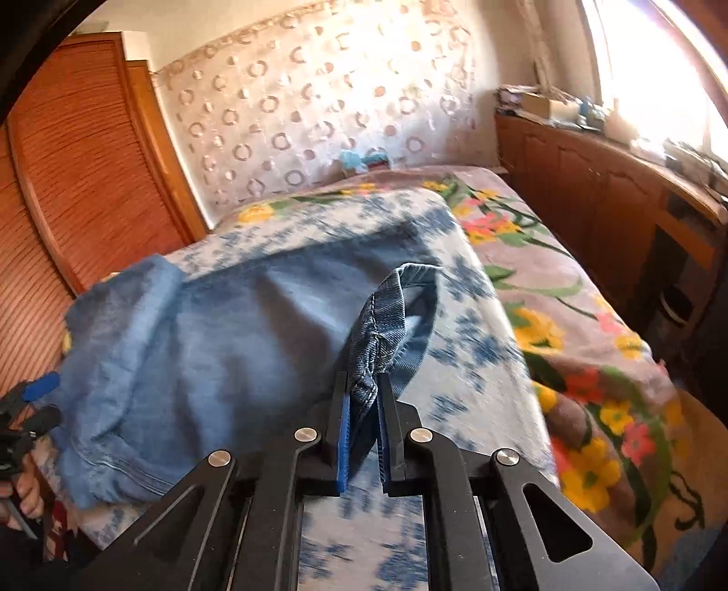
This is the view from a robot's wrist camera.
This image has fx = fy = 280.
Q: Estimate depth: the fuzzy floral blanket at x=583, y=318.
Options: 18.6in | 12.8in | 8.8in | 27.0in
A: 18.6in
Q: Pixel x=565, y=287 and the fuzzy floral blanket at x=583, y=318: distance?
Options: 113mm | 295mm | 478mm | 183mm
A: 113mm
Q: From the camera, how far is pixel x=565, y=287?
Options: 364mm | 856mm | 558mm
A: 558mm
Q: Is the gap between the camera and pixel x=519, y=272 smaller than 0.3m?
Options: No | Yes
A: No
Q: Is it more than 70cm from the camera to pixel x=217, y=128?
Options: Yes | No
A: Yes
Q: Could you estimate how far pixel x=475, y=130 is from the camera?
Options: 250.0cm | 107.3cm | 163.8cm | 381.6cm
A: 163.8cm
